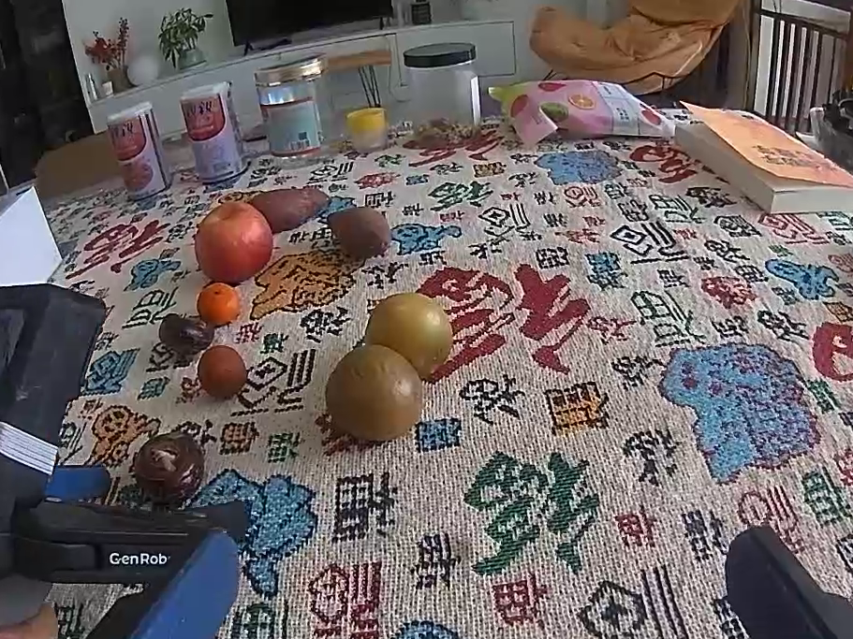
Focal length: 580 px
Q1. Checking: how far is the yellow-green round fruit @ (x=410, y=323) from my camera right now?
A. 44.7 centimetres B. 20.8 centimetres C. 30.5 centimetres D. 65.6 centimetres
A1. C

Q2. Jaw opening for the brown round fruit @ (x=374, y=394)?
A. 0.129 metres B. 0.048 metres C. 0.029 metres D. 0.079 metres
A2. B

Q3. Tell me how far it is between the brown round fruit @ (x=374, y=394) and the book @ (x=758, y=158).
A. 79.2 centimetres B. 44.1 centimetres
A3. B

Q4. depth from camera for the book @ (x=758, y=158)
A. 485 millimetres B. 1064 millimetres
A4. A

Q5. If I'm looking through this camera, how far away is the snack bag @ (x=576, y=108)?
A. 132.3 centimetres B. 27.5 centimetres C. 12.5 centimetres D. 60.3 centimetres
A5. D

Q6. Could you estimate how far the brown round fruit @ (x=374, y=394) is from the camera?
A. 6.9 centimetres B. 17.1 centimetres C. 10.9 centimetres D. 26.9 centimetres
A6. D

